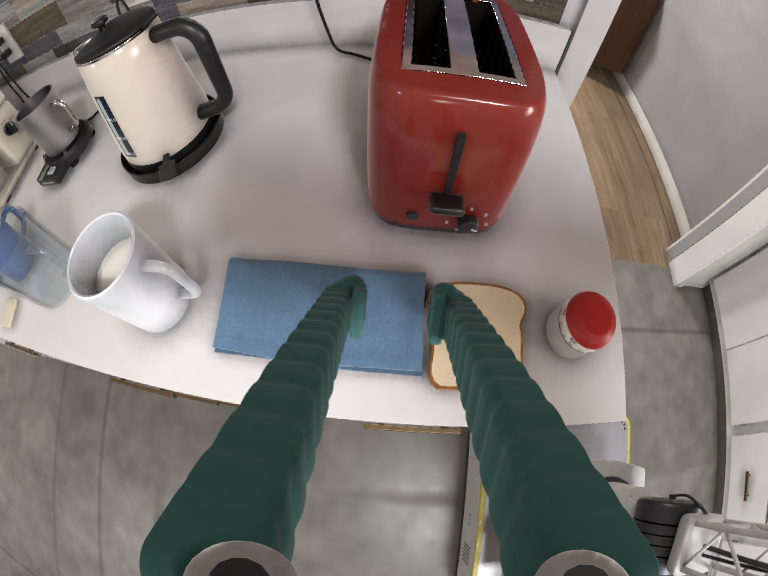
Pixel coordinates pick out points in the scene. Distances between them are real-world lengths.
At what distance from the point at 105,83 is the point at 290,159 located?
10.65 inches

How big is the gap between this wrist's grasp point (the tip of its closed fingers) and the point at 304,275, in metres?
0.127

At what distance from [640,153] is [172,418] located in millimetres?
2792

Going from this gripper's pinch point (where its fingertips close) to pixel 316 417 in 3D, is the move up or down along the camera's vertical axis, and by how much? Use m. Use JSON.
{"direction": "down", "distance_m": 0.029}

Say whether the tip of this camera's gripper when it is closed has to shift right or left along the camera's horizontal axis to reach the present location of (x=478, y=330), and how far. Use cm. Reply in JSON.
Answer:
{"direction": "right", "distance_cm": 4.2}

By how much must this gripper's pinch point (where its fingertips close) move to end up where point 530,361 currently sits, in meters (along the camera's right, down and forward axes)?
(0.146, 0.062, 0.056)

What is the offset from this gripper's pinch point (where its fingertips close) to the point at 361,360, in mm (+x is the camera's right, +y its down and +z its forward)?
(-33, 54, 44)

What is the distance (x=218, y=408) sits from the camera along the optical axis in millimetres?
1184

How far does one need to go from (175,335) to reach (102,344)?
0.389ft

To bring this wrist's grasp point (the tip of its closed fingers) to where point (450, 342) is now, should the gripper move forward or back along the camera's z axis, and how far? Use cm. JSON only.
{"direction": "back", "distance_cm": 7.3}

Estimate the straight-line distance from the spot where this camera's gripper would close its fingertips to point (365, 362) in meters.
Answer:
0.077

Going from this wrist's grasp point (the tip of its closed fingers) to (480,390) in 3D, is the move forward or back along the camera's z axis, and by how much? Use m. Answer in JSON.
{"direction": "back", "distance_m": 0.167}

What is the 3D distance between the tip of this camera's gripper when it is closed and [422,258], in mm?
114

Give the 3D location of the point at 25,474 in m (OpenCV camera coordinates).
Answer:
(-1.809, 0.941, 0.974)

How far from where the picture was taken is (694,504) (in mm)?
379

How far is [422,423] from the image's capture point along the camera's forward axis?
33.6 centimetres

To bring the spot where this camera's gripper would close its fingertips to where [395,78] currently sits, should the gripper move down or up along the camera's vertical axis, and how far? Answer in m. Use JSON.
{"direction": "up", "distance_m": 0.178}

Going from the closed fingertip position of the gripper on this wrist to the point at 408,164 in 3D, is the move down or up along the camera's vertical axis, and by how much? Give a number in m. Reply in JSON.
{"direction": "up", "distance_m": 0.126}

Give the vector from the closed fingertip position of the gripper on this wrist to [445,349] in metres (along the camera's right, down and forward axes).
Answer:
(0.050, 0.044, 0.047)

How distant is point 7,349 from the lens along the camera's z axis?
1197 mm
